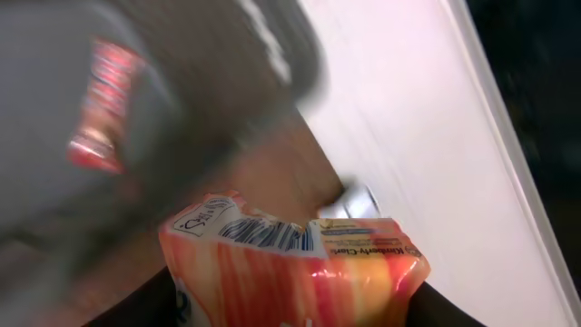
Which is closest to the camera between pixel (290,165) and the packet at (290,272)?
the packet at (290,272)
How far is pixel (88,278) from me, looking through this camera?
36 cm
Is pixel (32,193) more remote from the camera than pixel (112,287)?
no
